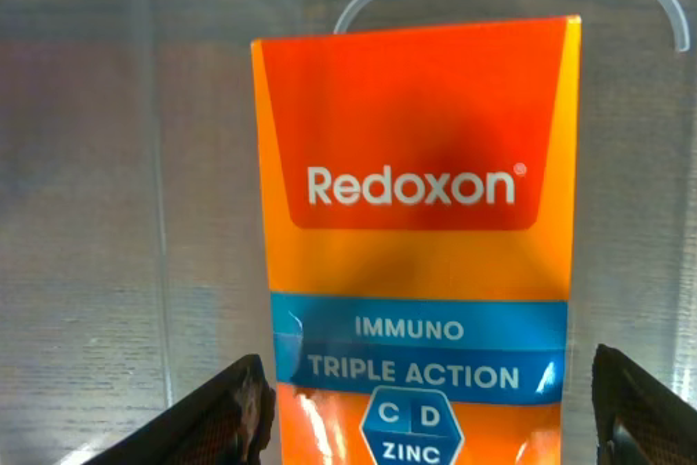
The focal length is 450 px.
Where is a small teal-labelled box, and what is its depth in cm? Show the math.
Location: (411, 435)
Edge pixels: (362, 425), (458, 425)
Apparent size = 458 - 362 = 96 px
Actual size ~ 2.1 cm
Depth = focal length * actual size / apparent size = 450 * 2.1 / 96 = 9.8 cm
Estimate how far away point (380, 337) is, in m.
0.096
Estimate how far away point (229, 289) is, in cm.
15.5
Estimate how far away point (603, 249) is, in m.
0.134
